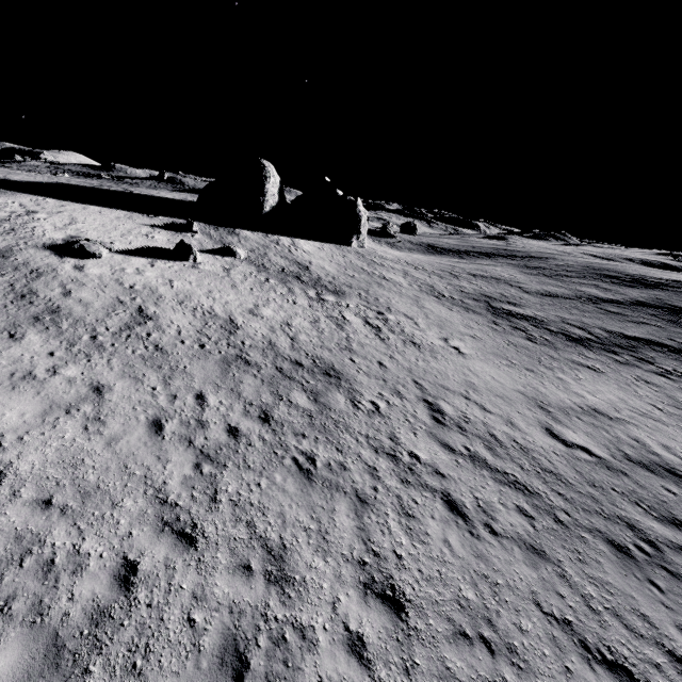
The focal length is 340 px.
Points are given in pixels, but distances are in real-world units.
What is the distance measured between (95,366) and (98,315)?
3678 mm

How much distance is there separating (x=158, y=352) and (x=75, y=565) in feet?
25.3

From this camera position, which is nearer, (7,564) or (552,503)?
(7,564)

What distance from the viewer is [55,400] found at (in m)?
9.09

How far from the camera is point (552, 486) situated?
1031 centimetres

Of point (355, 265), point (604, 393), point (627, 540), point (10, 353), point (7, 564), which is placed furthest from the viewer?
point (355, 265)

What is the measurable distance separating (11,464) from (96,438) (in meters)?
1.51

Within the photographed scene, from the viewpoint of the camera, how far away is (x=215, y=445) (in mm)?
9070

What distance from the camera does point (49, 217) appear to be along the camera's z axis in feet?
69.9

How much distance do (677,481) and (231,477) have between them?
14.4 meters

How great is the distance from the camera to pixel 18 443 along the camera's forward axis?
7.65 metres

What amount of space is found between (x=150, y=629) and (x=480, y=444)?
32.8 feet

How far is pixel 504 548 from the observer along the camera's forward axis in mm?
7996

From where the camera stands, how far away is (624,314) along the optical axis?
3247 centimetres

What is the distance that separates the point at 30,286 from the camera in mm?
13906

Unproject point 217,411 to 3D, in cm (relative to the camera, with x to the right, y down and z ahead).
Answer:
(-373, 215, 1033)

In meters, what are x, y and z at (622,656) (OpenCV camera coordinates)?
(5.20, 5.83, 6.30)

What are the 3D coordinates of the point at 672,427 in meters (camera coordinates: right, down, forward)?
(14.49, 3.79, 14.88)

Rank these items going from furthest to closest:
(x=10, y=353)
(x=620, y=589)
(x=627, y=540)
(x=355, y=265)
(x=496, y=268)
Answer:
1. (x=496, y=268)
2. (x=355, y=265)
3. (x=10, y=353)
4. (x=627, y=540)
5. (x=620, y=589)

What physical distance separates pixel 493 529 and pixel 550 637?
2.26 m

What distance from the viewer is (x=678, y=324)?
3083 centimetres

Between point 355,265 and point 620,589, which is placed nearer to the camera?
point 620,589

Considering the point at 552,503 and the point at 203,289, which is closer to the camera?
the point at 552,503
